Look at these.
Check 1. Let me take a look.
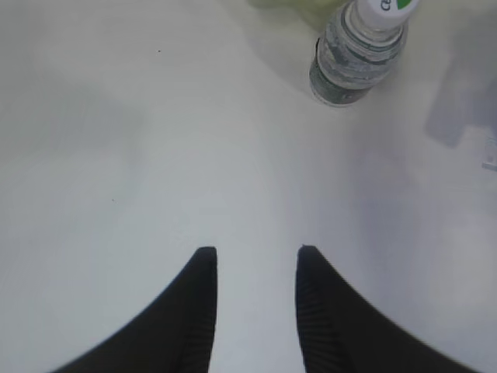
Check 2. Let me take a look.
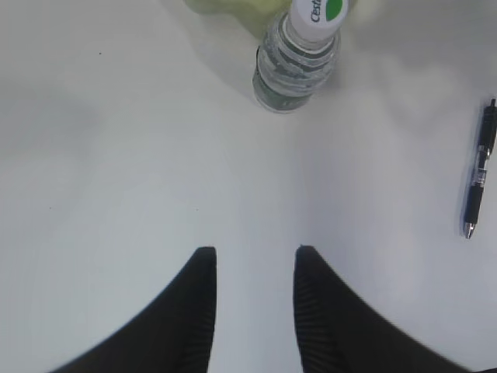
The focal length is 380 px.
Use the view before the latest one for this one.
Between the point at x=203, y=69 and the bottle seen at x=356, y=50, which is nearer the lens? bottle seen at x=356, y=50
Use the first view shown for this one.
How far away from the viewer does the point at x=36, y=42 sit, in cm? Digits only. 41.4
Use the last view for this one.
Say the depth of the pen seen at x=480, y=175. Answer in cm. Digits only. 40.0
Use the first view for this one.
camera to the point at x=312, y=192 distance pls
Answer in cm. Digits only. 38.6
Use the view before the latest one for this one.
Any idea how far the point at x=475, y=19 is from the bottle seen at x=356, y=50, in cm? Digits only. 20.6
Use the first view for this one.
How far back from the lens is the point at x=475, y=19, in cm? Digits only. 37.7
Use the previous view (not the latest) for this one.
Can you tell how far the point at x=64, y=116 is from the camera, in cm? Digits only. 41.0
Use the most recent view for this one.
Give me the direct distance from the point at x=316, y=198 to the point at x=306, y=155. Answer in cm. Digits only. 4.5
